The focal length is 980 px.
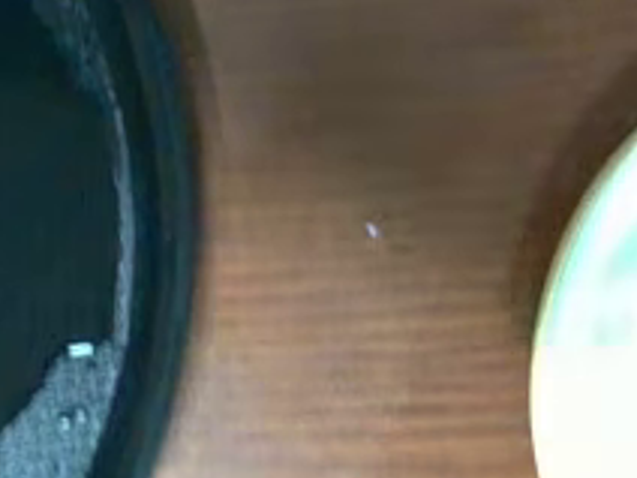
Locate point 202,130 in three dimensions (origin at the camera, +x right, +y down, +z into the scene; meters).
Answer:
(-0.032, -0.029, 0.266)

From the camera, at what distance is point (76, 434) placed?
24.8cm

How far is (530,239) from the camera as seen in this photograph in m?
0.271

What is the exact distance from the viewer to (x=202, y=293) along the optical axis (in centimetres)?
25.9

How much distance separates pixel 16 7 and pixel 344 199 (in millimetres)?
104

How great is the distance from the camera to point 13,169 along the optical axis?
25.7 cm

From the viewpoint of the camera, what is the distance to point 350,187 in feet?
0.878

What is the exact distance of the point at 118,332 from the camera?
253 millimetres

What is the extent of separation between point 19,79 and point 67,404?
90 mm

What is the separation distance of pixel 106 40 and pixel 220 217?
0.057 metres

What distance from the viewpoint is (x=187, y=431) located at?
9.99 inches

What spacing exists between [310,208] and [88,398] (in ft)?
0.254

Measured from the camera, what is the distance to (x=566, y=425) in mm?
252

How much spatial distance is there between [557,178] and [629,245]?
25 millimetres

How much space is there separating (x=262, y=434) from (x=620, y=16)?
145 mm

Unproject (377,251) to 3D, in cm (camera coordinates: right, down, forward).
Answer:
(1.4, 0.4, 26.6)

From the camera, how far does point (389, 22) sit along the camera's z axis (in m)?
0.275

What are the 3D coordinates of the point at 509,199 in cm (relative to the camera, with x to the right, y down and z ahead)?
(4.8, -1.0, 27.1)
